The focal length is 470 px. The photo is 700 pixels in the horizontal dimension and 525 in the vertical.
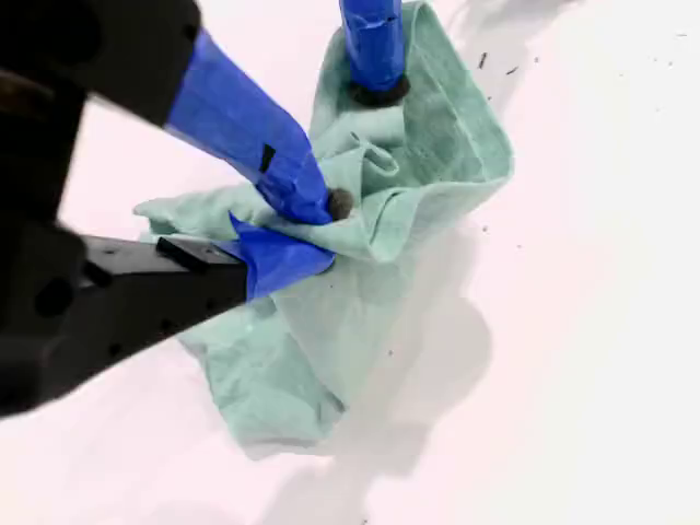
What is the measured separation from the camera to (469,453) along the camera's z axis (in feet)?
0.61

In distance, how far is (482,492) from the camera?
0.592 ft

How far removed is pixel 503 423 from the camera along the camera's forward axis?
187mm

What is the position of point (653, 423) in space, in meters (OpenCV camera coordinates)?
(0.099, 0.067, 0.172)

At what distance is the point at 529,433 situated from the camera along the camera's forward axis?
18.3 centimetres

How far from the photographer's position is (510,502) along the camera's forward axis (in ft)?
0.58

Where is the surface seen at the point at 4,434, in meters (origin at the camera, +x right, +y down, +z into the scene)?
(-0.215, 0.116, 0.282)

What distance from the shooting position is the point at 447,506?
18.2 cm

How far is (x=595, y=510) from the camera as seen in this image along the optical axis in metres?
0.17

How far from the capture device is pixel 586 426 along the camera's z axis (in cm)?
17.7

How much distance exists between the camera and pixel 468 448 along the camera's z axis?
18.8 cm
